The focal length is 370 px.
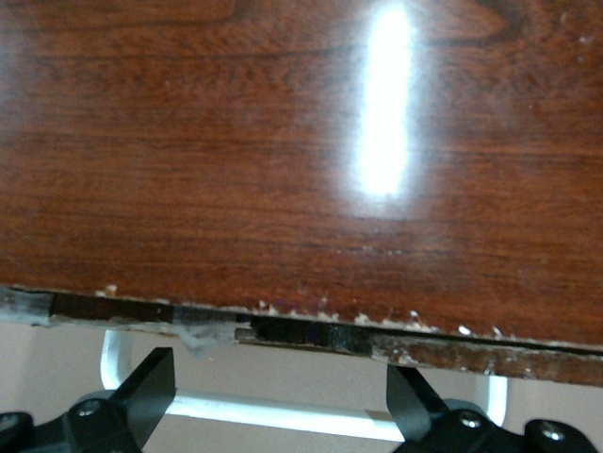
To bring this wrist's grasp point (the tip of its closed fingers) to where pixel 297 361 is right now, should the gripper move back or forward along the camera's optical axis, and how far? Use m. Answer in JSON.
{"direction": "forward", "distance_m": 0.132}

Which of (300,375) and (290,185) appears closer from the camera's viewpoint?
(290,185)

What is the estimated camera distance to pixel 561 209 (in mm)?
105

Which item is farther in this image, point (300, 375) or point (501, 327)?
point (300, 375)

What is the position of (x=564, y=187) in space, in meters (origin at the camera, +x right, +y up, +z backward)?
(0.076, 0.013, -0.106)

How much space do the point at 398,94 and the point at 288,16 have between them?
4.4 centimetres

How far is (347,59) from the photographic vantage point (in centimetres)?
11.5

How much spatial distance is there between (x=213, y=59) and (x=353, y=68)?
4.4 cm

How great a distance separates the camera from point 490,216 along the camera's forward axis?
0.105 m

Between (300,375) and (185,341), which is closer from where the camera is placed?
(185,341)

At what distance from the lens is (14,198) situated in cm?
10.6

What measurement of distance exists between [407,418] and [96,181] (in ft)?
0.409

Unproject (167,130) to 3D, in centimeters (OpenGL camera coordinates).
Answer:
(-4.2, 3.0, -11.0)

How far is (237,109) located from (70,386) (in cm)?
30.1

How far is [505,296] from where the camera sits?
100 millimetres

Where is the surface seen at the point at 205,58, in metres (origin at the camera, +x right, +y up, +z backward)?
(-0.031, 0.054, -0.115)

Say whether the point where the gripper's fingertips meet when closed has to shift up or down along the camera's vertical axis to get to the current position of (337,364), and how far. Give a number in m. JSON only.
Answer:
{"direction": "down", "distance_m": 0.046}

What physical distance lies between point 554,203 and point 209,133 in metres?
0.104

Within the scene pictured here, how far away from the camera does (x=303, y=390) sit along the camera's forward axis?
292mm

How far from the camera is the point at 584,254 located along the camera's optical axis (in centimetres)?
10.2

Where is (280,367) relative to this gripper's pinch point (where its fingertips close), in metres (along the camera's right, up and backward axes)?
(-0.009, -0.049, -0.131)

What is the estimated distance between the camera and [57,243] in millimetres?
103

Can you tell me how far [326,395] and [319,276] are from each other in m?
0.224

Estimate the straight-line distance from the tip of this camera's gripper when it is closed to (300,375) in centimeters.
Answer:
14.1

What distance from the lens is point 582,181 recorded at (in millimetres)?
106
